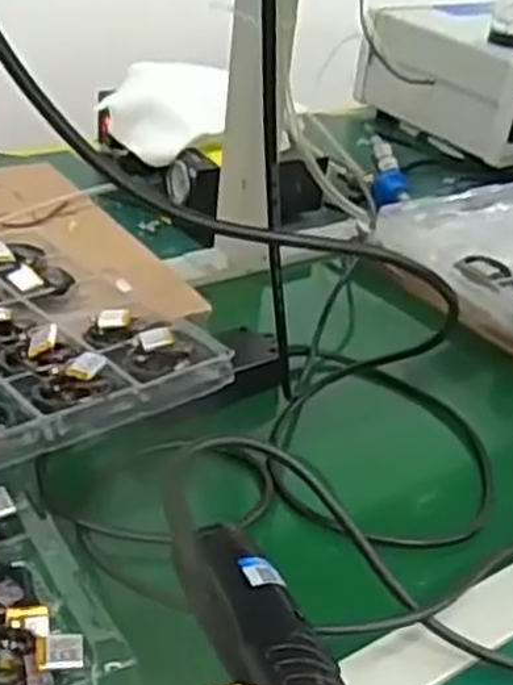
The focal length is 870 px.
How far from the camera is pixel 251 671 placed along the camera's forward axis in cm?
32.4

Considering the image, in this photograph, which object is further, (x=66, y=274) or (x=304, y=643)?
(x=66, y=274)

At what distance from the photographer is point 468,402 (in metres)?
0.819

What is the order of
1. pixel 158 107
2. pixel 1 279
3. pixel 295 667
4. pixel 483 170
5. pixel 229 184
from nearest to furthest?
pixel 295 667, pixel 1 279, pixel 229 184, pixel 158 107, pixel 483 170

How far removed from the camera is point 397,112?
1.234 metres

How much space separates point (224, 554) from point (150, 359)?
0.908 ft

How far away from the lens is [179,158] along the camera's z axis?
0.901 m

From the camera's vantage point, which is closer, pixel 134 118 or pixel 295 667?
pixel 295 667

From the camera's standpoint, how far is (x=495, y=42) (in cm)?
113.9

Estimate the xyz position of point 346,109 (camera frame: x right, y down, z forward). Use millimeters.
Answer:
(128, -326, 1307)

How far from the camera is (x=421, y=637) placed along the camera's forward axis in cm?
46.3

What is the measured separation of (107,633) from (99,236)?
478 mm

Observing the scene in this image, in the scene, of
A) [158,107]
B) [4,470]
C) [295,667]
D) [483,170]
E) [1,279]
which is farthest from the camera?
[483,170]

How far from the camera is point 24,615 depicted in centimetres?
43.3

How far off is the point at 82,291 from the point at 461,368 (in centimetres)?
35.5

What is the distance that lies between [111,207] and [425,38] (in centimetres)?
49.0

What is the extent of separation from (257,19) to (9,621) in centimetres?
51.7

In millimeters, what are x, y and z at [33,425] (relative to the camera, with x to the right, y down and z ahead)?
(-140, 53, 544)

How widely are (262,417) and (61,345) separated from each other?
6.09 inches

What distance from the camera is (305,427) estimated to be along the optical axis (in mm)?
670

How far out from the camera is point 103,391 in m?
0.574

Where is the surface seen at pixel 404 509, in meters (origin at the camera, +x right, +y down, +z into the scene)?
(0.101, 0.115, 0.585)
